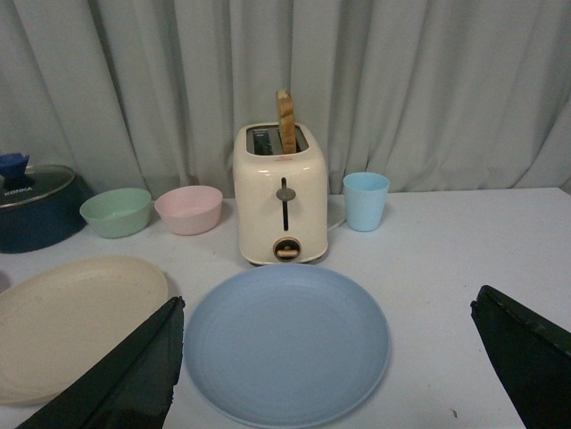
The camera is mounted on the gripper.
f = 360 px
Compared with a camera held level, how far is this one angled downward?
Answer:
29°
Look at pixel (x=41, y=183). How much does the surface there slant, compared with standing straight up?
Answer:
87°
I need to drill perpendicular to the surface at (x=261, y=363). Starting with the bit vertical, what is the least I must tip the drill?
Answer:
1°
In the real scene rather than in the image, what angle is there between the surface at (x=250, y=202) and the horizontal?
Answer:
89°
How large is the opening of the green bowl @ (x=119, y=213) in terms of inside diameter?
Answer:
10.6 centimetres
